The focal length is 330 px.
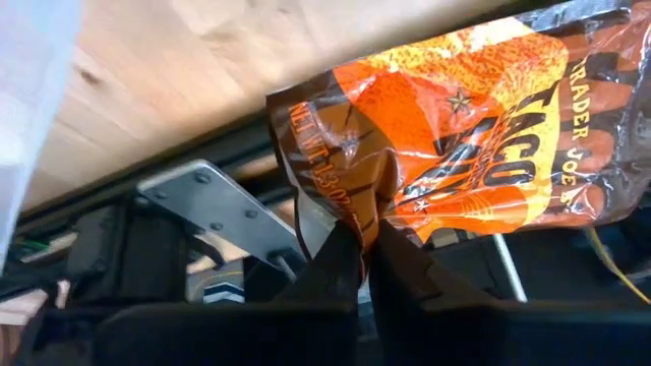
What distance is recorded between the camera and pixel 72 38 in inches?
5.51

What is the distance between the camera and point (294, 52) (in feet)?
0.543

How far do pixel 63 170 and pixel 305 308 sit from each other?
0.231m

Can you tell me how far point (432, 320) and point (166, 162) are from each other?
19.2cm

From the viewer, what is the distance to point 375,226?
0.087 meters

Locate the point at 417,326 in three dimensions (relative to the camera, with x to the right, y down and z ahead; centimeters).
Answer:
(1.7, 2.7, 6.1)

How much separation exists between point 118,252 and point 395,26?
0.198 metres

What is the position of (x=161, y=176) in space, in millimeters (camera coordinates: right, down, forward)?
(-98, -4, 195)

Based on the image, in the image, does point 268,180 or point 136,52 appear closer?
point 136,52

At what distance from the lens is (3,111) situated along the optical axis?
0.532 ft

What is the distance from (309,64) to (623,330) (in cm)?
16.4

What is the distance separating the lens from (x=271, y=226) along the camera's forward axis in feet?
0.862

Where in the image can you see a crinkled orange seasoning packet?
(459, 132)

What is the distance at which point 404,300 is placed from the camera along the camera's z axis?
2.61 inches

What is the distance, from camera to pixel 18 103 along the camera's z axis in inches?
6.28

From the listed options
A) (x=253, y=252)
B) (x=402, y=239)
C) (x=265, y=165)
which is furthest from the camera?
(x=253, y=252)

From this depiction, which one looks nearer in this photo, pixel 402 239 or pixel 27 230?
pixel 402 239

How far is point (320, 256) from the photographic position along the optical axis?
77 millimetres
